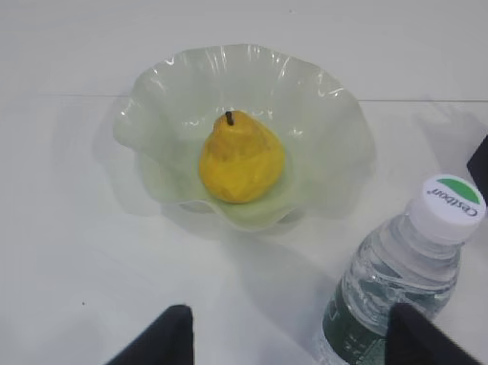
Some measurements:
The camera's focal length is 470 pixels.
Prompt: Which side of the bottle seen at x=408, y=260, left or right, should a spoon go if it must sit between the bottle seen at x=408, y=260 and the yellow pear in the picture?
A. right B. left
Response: B

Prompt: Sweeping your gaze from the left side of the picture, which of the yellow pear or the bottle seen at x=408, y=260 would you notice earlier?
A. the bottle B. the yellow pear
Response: B

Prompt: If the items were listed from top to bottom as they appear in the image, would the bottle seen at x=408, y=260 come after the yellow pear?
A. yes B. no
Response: A

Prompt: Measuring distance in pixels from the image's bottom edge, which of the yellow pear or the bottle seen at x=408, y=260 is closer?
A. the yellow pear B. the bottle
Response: B

